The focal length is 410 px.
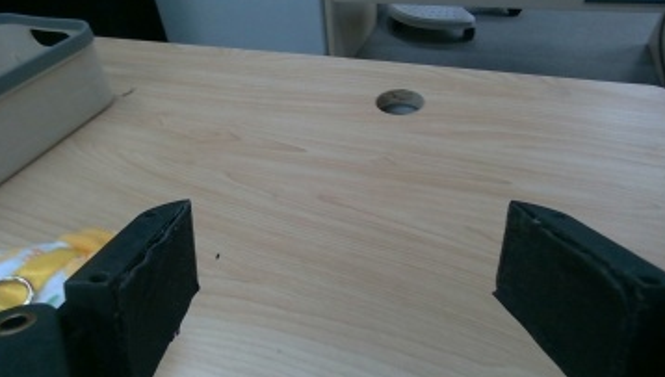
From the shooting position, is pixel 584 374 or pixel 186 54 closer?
pixel 584 374

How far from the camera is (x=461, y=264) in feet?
0.895

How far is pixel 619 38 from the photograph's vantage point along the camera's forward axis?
1.657 meters

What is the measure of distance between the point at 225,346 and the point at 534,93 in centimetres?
37.4

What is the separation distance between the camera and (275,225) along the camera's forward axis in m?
0.311

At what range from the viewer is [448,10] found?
5.845 ft

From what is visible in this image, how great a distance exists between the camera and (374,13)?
191.1 centimetres

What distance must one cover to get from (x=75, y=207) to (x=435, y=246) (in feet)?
1.004

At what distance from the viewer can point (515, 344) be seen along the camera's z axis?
0.757ft

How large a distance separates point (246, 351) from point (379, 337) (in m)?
0.080

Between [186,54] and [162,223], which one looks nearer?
[162,223]

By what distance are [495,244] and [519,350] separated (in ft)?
0.250

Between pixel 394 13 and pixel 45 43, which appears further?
pixel 394 13

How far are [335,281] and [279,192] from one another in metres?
0.101

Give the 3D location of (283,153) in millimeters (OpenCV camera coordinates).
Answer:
(-46, -33, 377)

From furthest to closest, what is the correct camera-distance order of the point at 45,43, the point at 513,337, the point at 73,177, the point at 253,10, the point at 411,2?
1. the point at 253,10
2. the point at 411,2
3. the point at 45,43
4. the point at 73,177
5. the point at 513,337

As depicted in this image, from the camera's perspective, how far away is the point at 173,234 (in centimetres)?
8.1

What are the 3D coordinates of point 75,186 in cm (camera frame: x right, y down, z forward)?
(-24.1, -0.2, 36.4)

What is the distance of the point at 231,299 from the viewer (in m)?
0.264

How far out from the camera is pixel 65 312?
0.200ft

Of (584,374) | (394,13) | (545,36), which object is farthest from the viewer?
(394,13)

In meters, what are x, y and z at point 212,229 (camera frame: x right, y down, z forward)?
(-0.094, 0.032, 0.312)

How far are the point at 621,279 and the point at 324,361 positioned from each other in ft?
0.631
